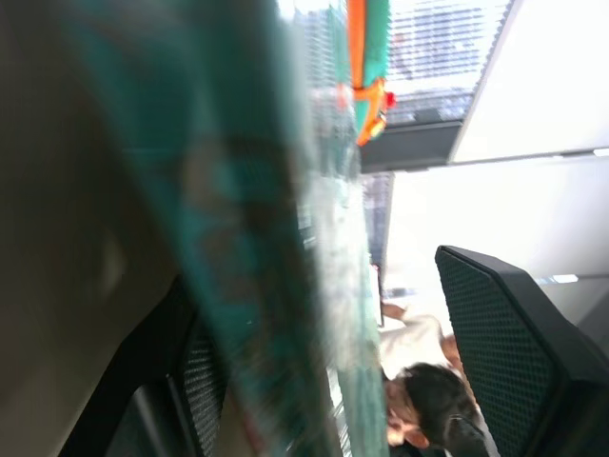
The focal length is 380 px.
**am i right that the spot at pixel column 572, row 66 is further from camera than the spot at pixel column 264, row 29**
yes

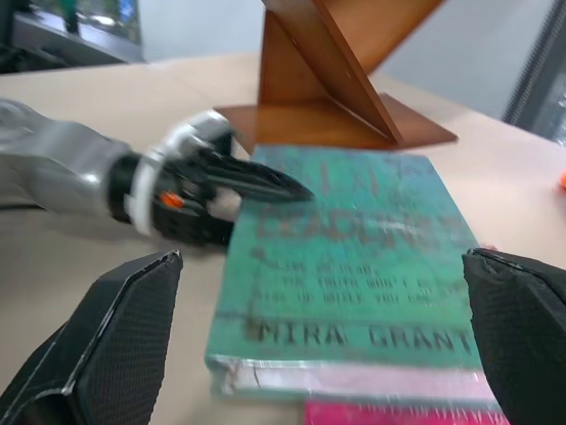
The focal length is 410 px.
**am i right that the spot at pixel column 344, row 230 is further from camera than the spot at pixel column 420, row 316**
yes

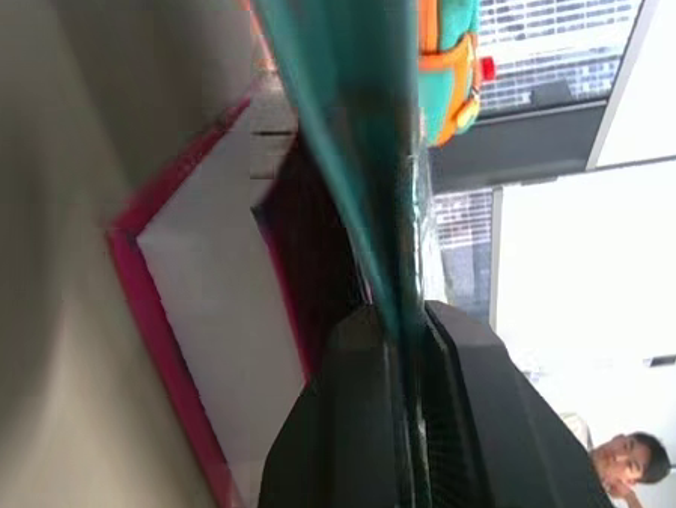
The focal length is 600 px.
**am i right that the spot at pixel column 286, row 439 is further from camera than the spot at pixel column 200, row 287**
no

